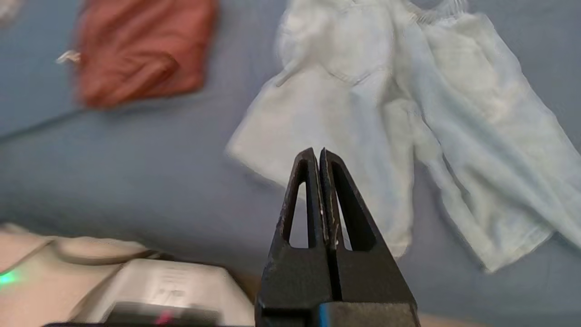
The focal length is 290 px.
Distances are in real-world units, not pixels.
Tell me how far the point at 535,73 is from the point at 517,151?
0.18 m

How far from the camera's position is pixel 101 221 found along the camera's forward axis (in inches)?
18.15

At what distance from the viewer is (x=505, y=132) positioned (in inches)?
15.91

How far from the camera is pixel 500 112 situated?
418 mm

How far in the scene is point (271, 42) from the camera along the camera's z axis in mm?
554

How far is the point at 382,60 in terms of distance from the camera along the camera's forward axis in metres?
0.44

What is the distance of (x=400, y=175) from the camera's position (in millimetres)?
371

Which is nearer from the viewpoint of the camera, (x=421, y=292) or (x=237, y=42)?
(x=421, y=292)

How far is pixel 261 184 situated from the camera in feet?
1.45

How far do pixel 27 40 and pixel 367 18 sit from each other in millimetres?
635

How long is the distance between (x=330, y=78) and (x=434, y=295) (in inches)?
13.59

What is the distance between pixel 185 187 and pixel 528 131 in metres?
0.50

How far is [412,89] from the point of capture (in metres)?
0.43

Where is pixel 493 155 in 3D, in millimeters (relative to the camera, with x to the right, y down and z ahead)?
(257, -13, 371)

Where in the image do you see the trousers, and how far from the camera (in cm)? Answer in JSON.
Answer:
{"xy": [386, 114], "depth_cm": 40.7}

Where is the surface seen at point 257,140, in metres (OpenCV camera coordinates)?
(-0.052, -0.036, 0.419)

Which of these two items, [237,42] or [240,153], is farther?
[237,42]
